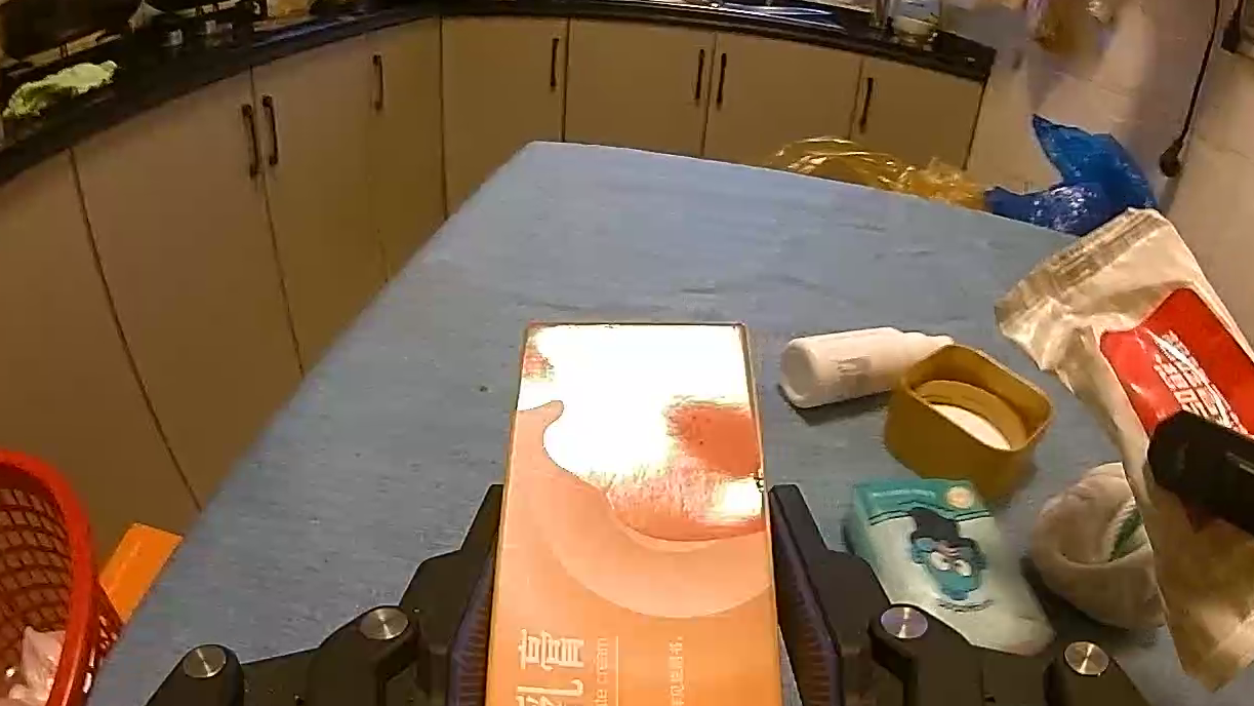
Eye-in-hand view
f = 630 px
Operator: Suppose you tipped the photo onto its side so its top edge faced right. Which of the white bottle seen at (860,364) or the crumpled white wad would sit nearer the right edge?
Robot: The white bottle
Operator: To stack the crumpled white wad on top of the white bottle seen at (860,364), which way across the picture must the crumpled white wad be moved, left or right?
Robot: Left
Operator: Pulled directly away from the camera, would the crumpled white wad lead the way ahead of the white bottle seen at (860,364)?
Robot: No
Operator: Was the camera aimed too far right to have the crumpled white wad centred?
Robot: No
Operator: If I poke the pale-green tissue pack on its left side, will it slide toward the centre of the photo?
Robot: No
